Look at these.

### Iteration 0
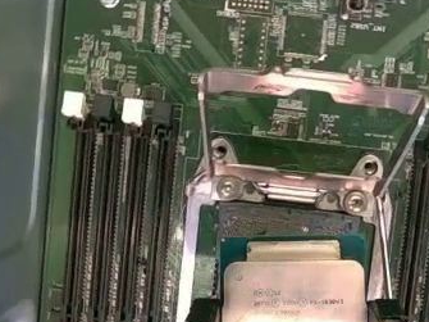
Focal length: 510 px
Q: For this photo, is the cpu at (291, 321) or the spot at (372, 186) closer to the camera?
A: cpu at (291, 321)

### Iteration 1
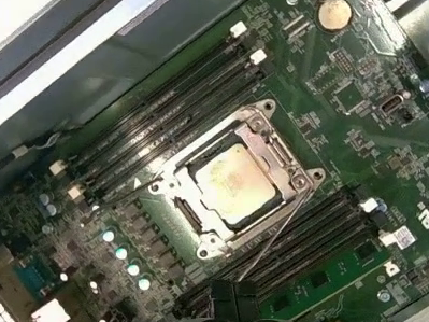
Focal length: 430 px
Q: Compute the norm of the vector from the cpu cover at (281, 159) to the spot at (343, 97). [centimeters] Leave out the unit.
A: 5.7
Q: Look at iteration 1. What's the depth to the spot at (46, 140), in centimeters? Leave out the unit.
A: 26.7
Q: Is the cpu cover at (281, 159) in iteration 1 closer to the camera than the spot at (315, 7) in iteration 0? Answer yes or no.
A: no

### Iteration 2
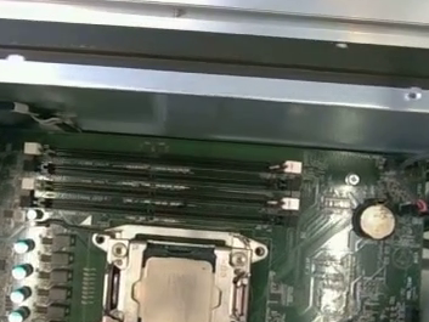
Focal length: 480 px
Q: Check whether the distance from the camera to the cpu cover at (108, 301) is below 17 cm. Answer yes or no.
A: no
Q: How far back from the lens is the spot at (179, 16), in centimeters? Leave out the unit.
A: 31.8
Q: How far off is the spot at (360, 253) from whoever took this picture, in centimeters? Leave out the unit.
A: 29.4
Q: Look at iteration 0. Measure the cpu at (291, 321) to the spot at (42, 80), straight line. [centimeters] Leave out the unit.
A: 11.8
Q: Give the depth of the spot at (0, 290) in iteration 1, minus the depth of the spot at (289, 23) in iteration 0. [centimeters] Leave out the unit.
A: 9.9

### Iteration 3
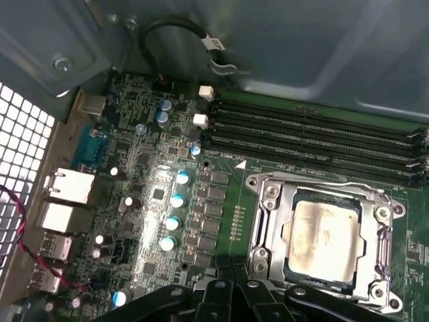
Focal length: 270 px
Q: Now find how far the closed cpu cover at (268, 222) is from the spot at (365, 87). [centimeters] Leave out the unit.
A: 10.1
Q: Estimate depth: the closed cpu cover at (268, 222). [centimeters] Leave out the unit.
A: 16.4
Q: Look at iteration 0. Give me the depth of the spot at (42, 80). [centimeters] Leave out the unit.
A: 18.7
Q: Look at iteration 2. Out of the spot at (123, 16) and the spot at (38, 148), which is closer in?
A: spot at (38, 148)
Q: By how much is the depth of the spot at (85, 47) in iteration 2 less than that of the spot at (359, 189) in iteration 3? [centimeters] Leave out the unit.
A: 3.2
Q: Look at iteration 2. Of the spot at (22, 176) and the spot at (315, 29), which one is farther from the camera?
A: spot at (315, 29)
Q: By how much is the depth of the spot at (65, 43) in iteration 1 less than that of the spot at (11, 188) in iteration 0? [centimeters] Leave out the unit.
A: 4.4
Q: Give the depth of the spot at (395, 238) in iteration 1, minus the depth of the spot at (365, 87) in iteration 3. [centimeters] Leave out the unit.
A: 12.1
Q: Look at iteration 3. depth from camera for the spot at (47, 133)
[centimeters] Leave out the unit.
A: 14.2
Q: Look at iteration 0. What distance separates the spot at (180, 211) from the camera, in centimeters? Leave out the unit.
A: 19.3
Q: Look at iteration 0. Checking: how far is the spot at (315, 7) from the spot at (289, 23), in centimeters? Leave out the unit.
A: 1.1
